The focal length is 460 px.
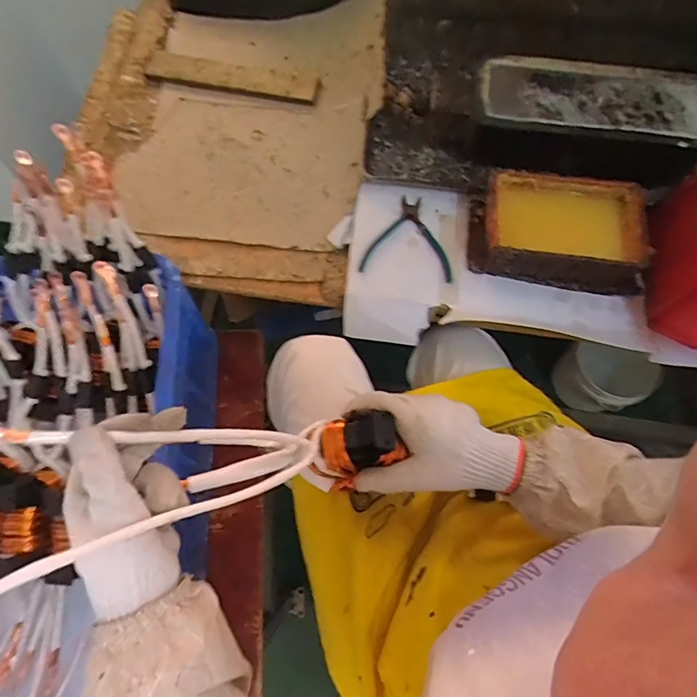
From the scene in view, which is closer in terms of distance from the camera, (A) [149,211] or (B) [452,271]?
(B) [452,271]

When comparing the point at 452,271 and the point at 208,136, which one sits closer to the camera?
the point at 452,271

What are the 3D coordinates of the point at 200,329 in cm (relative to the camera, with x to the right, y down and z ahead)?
(-21.3, -2.7, 65.9)

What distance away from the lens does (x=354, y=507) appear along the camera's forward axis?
19.25 inches

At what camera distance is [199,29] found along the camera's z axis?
84.6 centimetres

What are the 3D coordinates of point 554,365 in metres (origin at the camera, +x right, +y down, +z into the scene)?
(0.558, 0.045, 1.241)

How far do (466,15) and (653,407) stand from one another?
102.3cm

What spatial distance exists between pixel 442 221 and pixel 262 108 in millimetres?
361

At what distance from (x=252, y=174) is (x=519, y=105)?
413 millimetres

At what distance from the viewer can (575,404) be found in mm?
1289

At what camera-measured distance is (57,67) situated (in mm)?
1478

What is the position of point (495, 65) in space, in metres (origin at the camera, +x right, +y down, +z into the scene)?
(0.217, -0.418, 0.675)

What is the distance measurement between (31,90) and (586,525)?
6.516ft

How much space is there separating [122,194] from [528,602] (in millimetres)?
749

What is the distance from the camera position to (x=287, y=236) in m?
0.699

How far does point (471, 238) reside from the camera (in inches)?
25.90

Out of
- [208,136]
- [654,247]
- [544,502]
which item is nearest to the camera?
[544,502]

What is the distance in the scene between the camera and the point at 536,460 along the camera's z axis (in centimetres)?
39.5

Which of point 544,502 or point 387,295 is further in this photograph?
point 387,295

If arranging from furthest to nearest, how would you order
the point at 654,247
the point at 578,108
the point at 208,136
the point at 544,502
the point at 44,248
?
the point at 208,136 → the point at 578,108 → the point at 654,247 → the point at 44,248 → the point at 544,502

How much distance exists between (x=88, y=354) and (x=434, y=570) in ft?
1.500

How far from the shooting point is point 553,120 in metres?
0.636

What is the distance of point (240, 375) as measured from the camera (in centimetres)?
71.9
